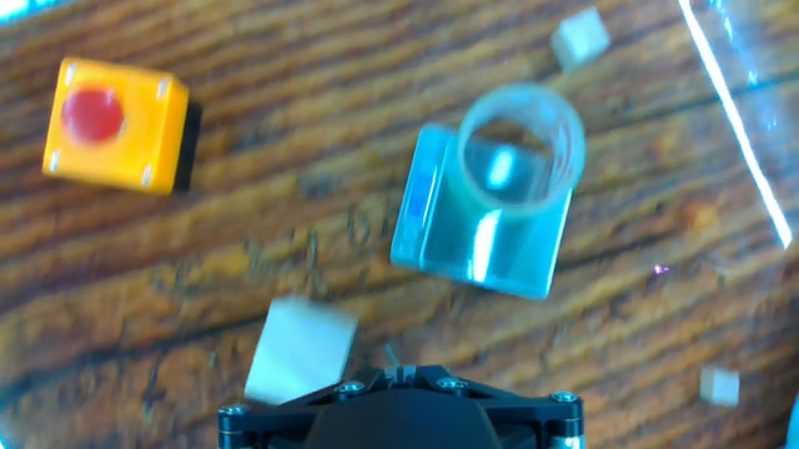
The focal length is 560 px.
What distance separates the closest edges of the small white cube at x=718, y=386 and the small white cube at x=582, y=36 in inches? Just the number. 10.0
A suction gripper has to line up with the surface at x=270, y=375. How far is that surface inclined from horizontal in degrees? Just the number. 10
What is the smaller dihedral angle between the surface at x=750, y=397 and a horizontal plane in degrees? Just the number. 0
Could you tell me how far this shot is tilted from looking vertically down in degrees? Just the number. 3
